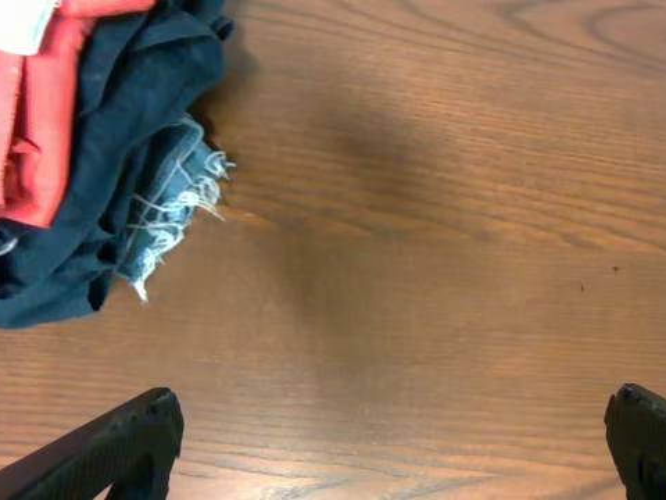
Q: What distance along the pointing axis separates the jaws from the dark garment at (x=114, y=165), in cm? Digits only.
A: 18.0
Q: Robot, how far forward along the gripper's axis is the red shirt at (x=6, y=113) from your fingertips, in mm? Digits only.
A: 148
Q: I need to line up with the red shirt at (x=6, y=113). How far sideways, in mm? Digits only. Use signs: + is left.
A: +185
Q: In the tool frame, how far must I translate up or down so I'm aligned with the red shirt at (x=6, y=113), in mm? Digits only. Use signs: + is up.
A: +37
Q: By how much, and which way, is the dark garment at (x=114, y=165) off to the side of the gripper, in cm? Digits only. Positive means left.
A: +16.1
